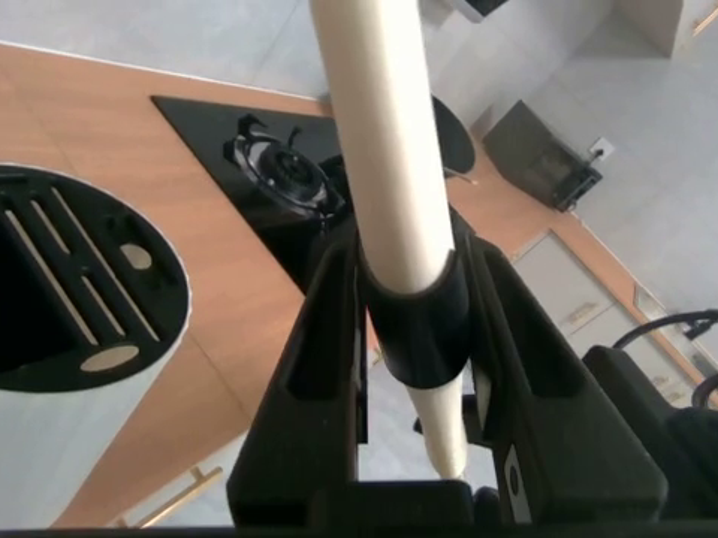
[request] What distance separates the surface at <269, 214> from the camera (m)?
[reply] 0.72 m
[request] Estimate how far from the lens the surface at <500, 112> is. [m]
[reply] 1.80 m
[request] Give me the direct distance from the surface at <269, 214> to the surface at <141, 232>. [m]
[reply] 0.44 m
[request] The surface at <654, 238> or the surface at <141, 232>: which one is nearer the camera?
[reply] The surface at <141, 232>
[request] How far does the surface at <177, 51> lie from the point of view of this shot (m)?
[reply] 0.77 m
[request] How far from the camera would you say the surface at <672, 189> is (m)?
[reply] 1.62 m
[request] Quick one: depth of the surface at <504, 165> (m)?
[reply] 1.70 m
